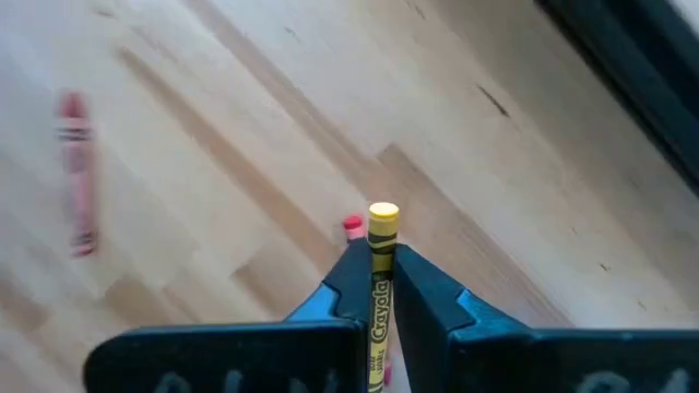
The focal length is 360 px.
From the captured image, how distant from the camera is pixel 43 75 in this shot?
177 mm

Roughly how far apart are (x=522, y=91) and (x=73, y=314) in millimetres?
291

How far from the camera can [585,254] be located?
14.3cm

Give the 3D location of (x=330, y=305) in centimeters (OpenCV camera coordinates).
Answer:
(-0.5, 2.0, 6.6)

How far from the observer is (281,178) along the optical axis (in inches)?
6.47

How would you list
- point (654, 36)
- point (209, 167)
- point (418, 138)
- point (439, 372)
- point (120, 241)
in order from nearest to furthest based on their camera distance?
point (439, 372) → point (654, 36) → point (418, 138) → point (209, 167) → point (120, 241)

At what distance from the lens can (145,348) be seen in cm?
3.5

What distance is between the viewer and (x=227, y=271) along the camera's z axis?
189 mm

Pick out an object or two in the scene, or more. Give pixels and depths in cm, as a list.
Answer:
- yellow crayon (381, 251): 10.3 cm
- red crayon (75, 173): 19.2 cm

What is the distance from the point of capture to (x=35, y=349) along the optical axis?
0.251 m

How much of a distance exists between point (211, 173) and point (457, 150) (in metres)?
0.115

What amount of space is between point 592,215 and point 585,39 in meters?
0.065

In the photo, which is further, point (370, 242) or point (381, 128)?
point (381, 128)

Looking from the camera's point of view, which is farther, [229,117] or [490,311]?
[229,117]

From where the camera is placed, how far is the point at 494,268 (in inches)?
6.05

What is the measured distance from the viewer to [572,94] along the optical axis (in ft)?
0.414

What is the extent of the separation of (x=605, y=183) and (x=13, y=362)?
0.394 meters

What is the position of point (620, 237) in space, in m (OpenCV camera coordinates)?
(0.104, 0.016, 0.137)
